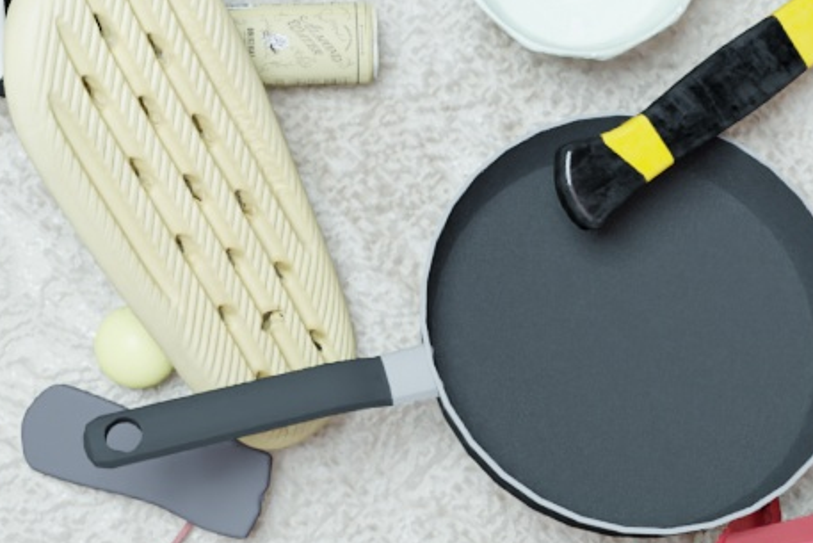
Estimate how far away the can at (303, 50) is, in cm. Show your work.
Opposite edges: (232, 20), (376, 17)
Physical size ≈ 6.7 cm
Size in pixels = √((376 - 232)² + (20 - 17)²) = 144 px
Focal length ≈ 1630 px
Distance from the camera = focal length · physical size / size in pixels = 1630 · 6.7 / 144 = 75.8 cm
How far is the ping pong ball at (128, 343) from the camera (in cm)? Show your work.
Opposite edges: (105, 314), (159, 385)
Physical size ≈ 4.2 cm
Size in pixels = √((159 - 105)² + (385 - 314)²) = 89 px
Distance from the camera = focal length · physical size / size in pixels = 1630 · 4.2 / 89 = 76.9 cm
